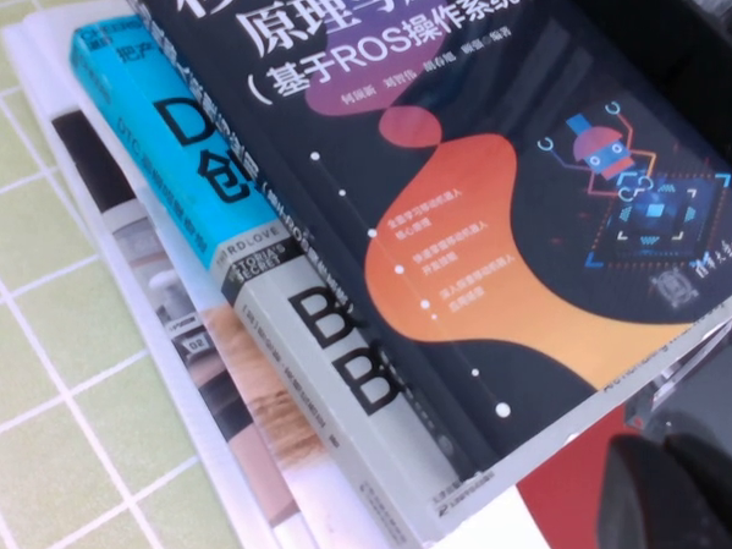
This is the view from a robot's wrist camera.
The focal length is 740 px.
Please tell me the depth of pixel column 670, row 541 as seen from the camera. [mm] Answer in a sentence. The distance between the lens and pixel column 670, row 541 is 83 mm.
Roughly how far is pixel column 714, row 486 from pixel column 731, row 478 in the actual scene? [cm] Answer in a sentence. The straight-line distance between pixel column 714, row 486 and pixel column 731, row 478 is 0.4 cm.
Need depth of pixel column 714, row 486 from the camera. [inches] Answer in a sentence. The distance between the lens and pixel column 714, row 486 is 3.8 in.
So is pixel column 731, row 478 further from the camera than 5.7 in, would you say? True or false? False
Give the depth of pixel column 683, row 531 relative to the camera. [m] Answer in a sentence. Pixel column 683, row 531 has a depth from the camera of 0.085 m.
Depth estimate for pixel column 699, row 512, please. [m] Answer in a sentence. Pixel column 699, row 512 has a depth from the camera of 0.089 m.
